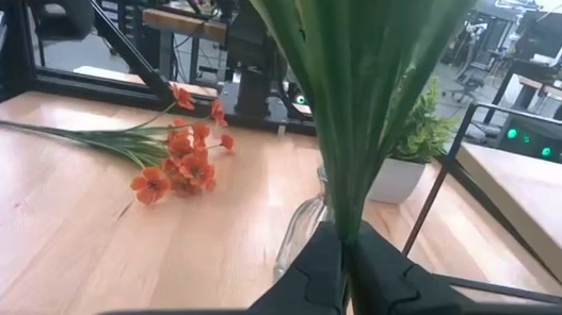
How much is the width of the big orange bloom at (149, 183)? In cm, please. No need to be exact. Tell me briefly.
The real width of the big orange bloom at (149, 183) is roughly 3cm.
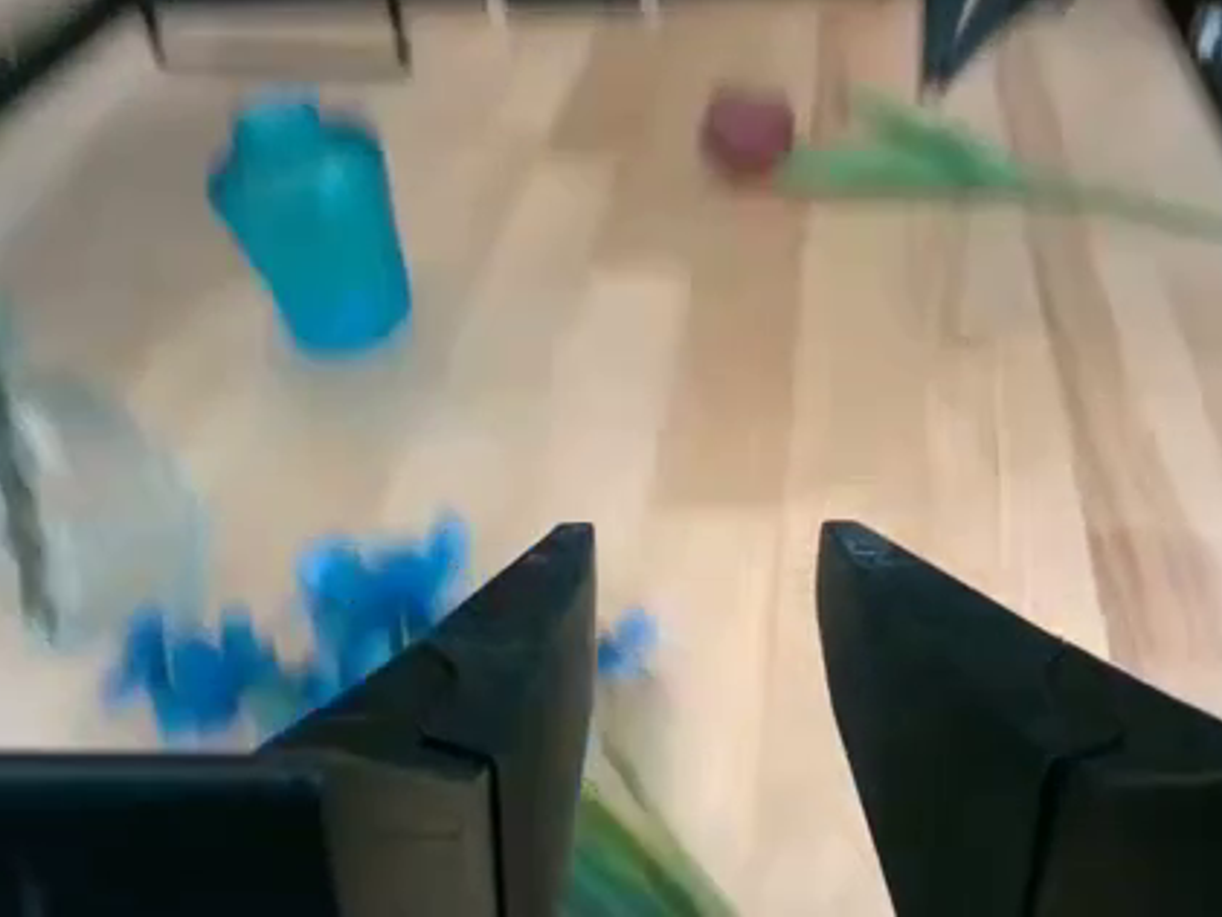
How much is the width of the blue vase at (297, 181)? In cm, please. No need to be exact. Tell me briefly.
The real width of the blue vase at (297, 181) is roughly 6cm.
